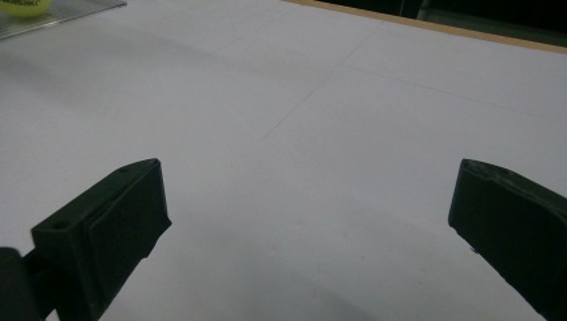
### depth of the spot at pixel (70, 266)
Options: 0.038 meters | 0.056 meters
0.056 meters

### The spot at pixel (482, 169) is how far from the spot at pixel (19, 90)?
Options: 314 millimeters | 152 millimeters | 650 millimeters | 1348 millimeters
314 millimeters

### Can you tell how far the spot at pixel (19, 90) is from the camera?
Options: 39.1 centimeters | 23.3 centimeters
23.3 centimeters

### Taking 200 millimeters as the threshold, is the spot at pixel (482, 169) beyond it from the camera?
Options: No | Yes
No

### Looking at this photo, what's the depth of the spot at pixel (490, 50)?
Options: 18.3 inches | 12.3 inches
12.3 inches

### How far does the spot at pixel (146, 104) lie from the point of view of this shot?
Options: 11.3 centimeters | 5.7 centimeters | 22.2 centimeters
22.2 centimeters

